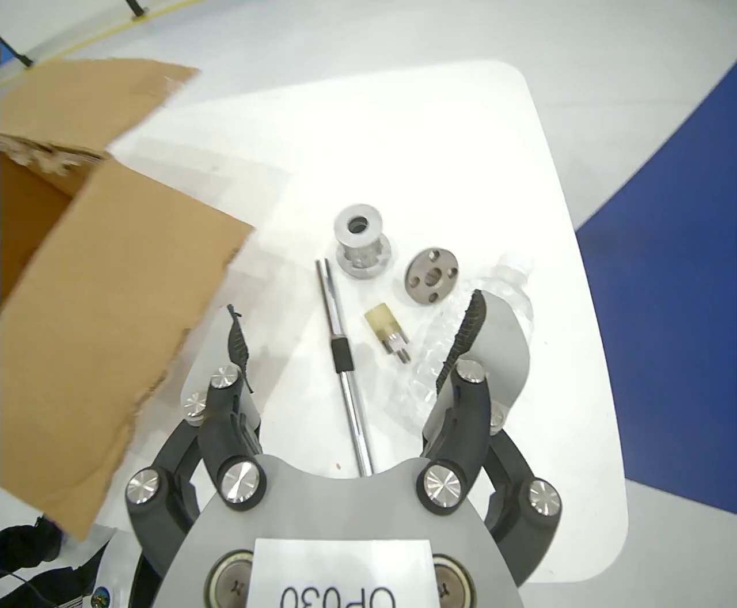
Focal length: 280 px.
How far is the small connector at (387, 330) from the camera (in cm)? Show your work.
Real span ≈ 6.2 cm
Edges: (373, 307), (408, 363)
Span in the image = √((408 − 373)² + (363 − 307)²) = 66 px
Depth = focal length × real span / span in the image = 280 × 6.2 / 66 = 26.3 cm
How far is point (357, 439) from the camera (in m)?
0.25
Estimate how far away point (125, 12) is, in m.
2.04
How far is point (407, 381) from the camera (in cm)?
26.2
